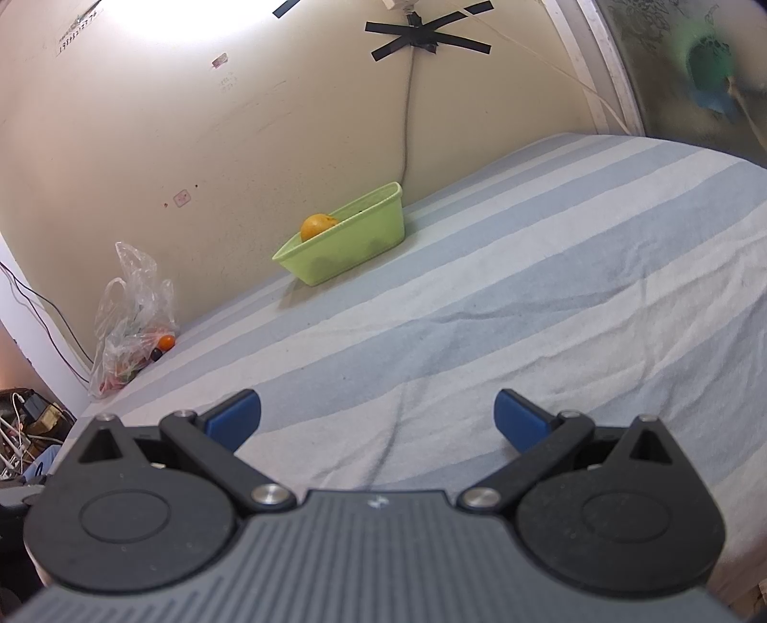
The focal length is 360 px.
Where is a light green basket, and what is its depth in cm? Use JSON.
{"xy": [347, 242], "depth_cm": 39.2}
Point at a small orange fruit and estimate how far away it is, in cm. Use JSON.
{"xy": [165, 341], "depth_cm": 58.1}
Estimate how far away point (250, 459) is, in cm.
21.3
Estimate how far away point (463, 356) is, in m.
0.199
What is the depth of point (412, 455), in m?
0.160
